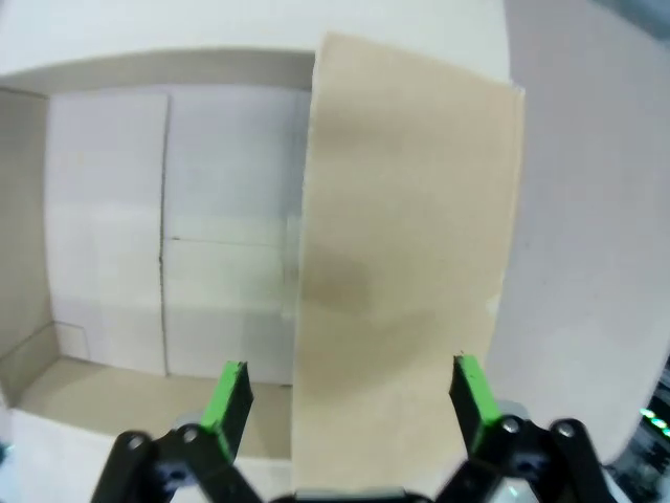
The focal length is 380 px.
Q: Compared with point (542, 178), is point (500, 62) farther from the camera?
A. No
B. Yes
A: A
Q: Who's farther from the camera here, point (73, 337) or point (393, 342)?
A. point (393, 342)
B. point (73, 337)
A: B
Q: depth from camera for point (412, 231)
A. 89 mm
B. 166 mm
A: B
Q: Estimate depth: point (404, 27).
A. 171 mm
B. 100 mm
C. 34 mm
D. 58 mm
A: A
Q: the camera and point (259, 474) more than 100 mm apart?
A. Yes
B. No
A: A
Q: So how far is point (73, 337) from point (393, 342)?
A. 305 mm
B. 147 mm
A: A
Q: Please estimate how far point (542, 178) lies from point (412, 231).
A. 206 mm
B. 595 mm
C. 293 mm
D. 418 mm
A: A
